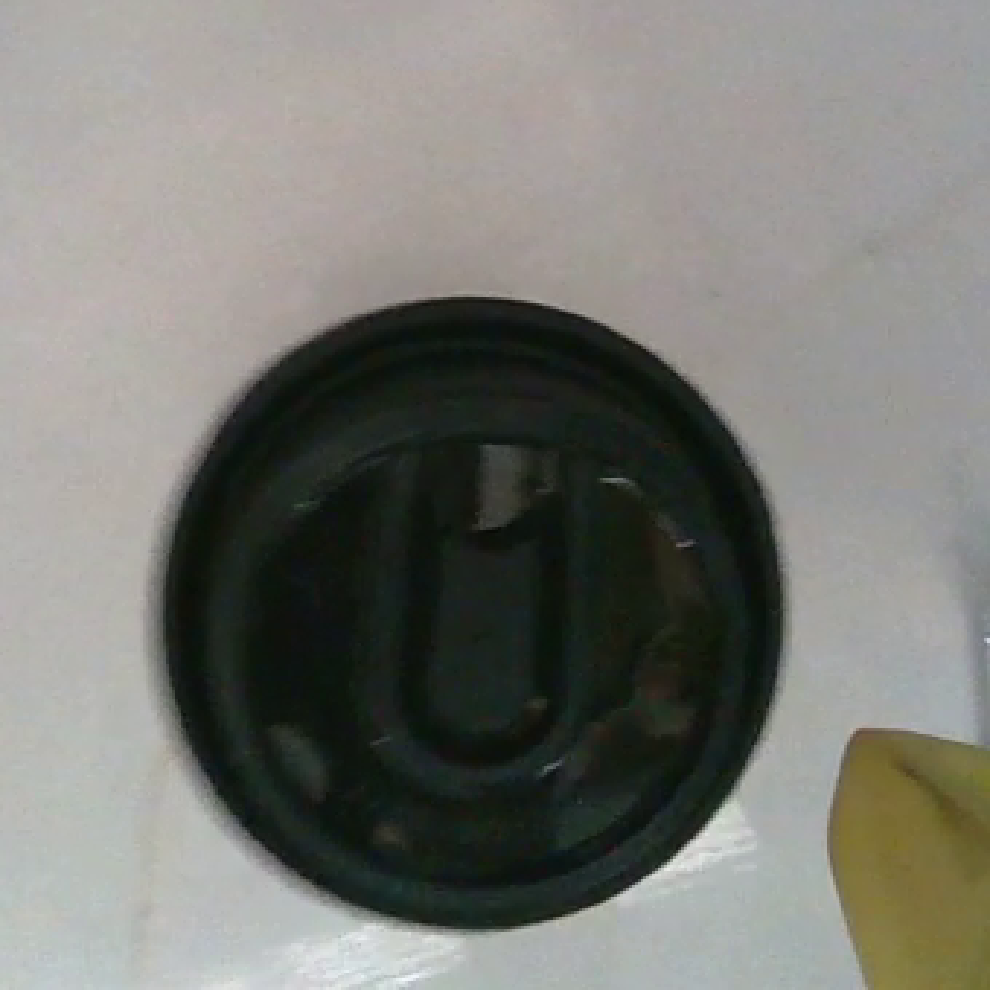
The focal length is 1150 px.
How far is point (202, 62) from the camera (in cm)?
26.2
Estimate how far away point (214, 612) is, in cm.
14.9
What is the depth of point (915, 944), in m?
0.08
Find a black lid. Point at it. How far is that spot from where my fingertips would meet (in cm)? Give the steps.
Where the fingertips would meet: at (371, 781), depth ≈ 9.4 cm
Black lid: at (473, 607), depth ≈ 14.4 cm
Ahead = object depth - fingertip depth = 14.4 - 9.4 = 5.0 cm
Right of the fingertips ≈ 1.3 cm
Down from the fingertips ≈ -0.4 cm
Total distance = √(ahead² + right² + down²) = √(5.0² + 1.3² + (-0.4)²) = 5.2 cm
